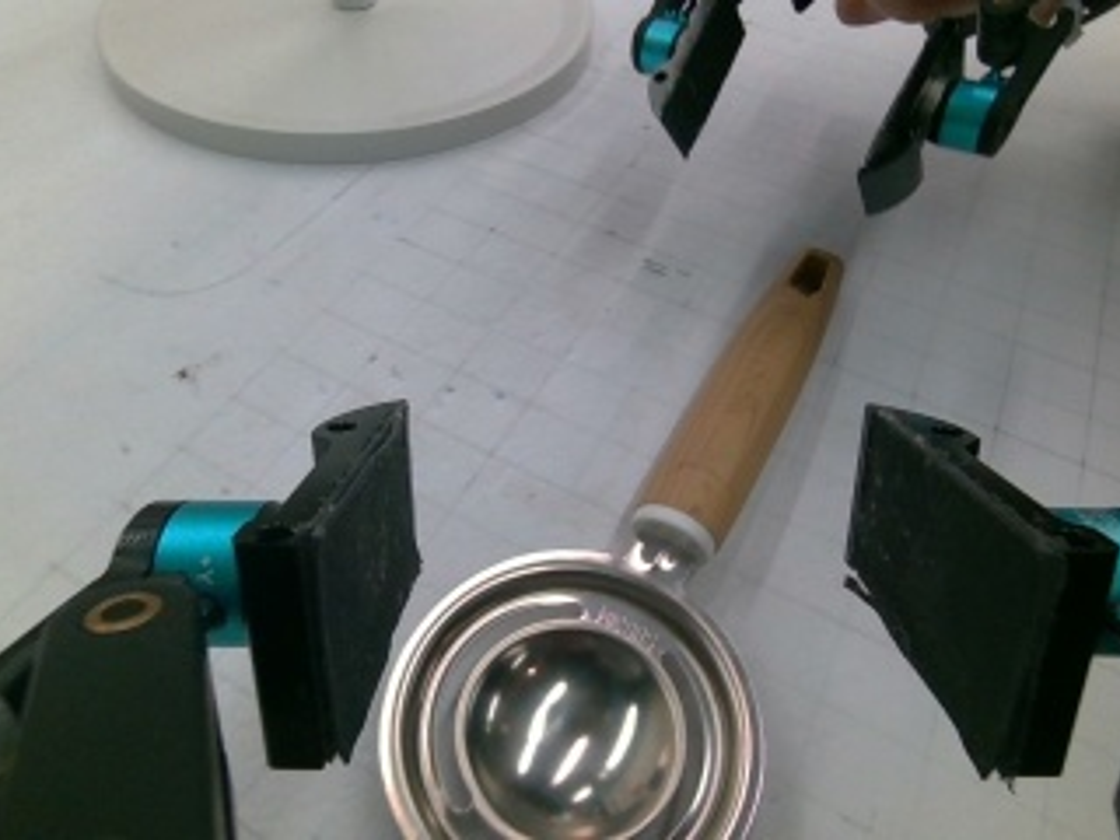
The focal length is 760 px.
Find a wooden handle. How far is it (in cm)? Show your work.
Location: (712, 463)
Opposite edges: (704, 382), (782, 422)
Span in pixels = √((782 - 704)² + (422 - 382)²) = 88 px
Real span ≈ 2.2 cm
Depth = focal length × real span / span in pixels = 760 × 2.2 / 88 = 19.0 cm
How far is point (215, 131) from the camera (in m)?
0.272
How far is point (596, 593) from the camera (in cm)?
16.4
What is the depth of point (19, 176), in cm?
26.4
